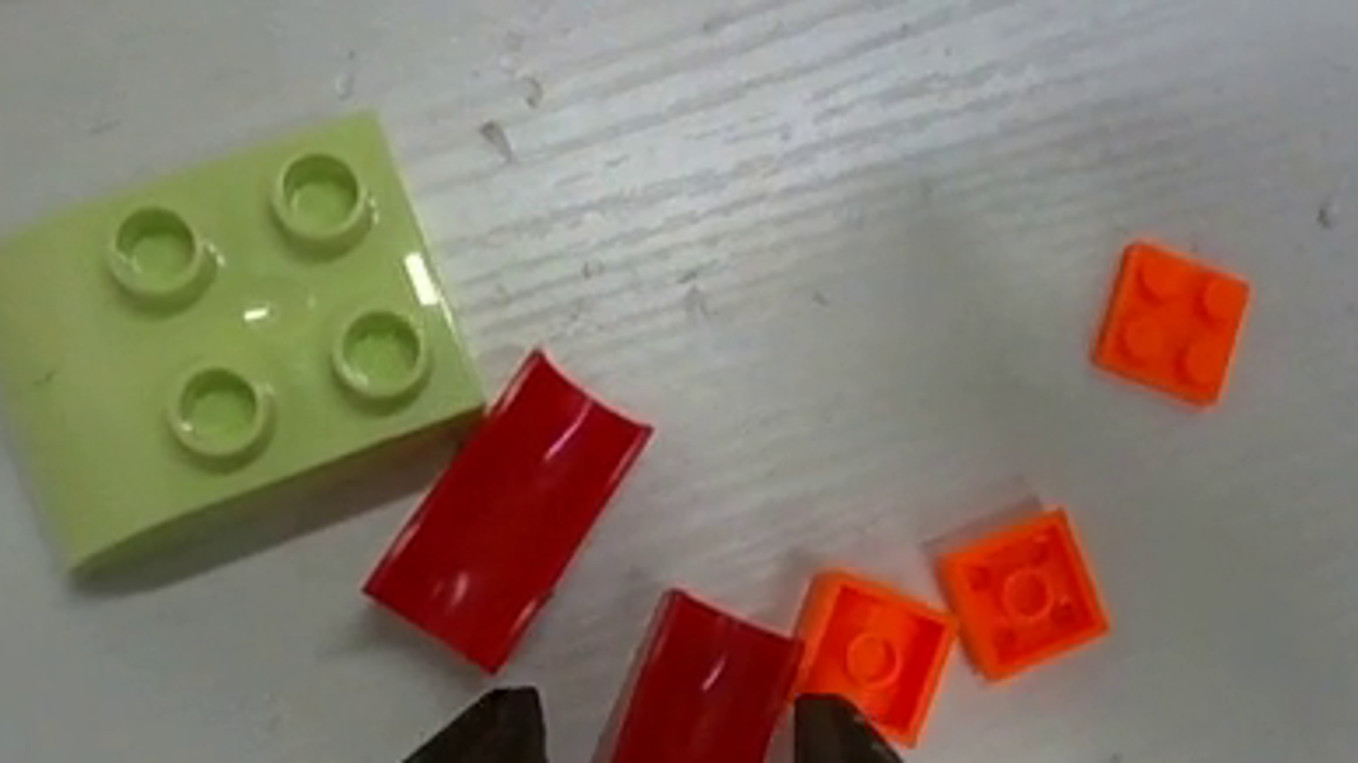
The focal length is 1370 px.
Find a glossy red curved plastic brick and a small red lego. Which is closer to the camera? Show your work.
Glossy red curved plastic brick: pixel (477, 561), depth ≈ 14.1 cm
Small red lego: pixel (1023, 589), depth ≈ 16.3 cm
Depths: 14.1 < 16.3
Closer to the camera: glossy red curved plastic brick
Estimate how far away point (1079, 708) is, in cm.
16.6
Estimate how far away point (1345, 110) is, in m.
0.174
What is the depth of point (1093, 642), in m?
0.166
